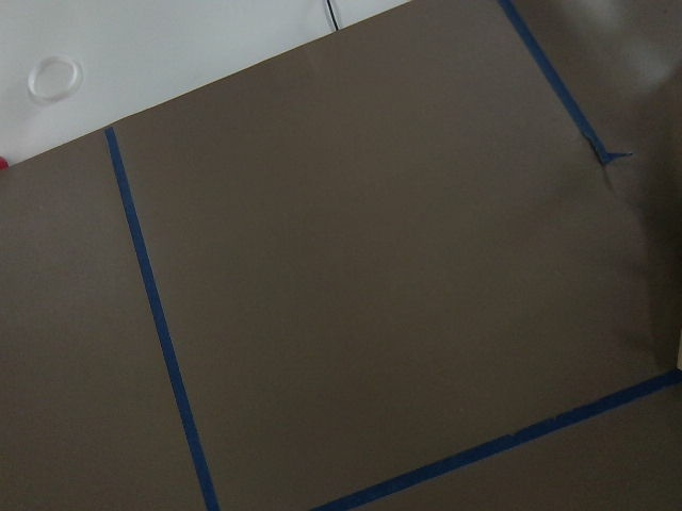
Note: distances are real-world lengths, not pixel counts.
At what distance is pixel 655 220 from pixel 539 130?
11.8 centimetres

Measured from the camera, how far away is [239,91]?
47.8cm

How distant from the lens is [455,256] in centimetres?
40.7

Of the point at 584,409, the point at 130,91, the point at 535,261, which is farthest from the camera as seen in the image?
the point at 130,91

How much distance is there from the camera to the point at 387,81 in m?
0.459

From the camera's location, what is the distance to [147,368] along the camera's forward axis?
41.7cm

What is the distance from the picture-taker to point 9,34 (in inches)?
25.85

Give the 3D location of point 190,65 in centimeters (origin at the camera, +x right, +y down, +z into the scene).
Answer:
(-19.0, -24.2, 62.2)

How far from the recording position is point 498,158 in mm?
425

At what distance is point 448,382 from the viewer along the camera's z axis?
1.255ft

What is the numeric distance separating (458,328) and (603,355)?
0.353 ft

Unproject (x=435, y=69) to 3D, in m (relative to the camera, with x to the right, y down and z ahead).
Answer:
(0.087, -0.173, 0.456)

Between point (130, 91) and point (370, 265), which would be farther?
point (130, 91)

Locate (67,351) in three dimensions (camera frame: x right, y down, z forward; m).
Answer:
(-0.238, 0.082, 0.431)

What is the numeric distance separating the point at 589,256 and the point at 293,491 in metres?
0.295

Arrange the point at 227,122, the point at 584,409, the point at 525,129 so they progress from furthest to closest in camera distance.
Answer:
1. the point at 227,122
2. the point at 525,129
3. the point at 584,409

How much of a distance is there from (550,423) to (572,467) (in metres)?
0.033

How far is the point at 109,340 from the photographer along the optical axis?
42.9 centimetres

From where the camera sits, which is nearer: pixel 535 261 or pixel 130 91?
pixel 535 261

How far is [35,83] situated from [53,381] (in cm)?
40.9

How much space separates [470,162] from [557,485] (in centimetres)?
26.1

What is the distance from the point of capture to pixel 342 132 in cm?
45.2

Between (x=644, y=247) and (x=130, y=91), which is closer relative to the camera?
(x=644, y=247)
